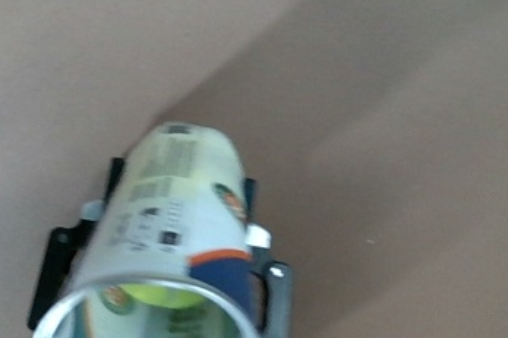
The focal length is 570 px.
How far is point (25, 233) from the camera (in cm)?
39.4
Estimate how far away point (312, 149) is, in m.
0.372
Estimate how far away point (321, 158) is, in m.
0.374
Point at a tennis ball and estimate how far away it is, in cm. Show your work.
Location: (167, 302)
Edge pixels: (123, 290), (198, 302)
Size in the image = √((198 − 123)² + (302 − 290)²) = 76 px
Actual size ≈ 3.6 cm
Distance from the camera = focal length × actual size / size in the image = 570 × 3.6 / 76 = 27.0 cm
